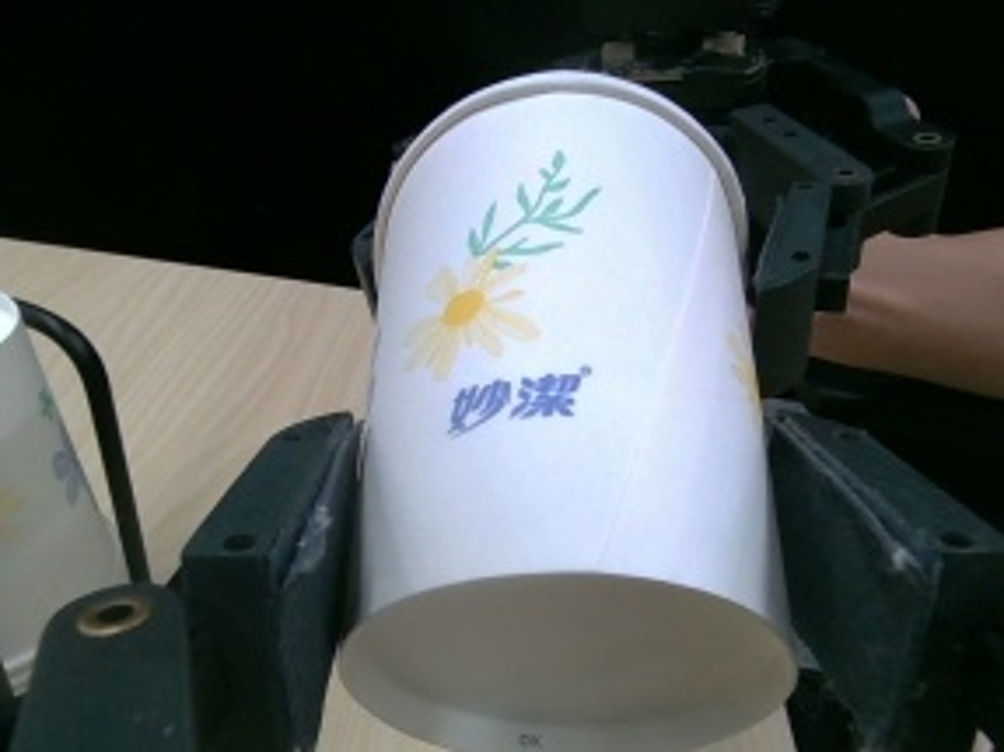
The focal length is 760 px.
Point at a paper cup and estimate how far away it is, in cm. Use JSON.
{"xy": [568, 638], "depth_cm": 7.7}
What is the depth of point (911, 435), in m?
0.394
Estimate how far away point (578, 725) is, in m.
0.093
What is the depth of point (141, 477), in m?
0.344
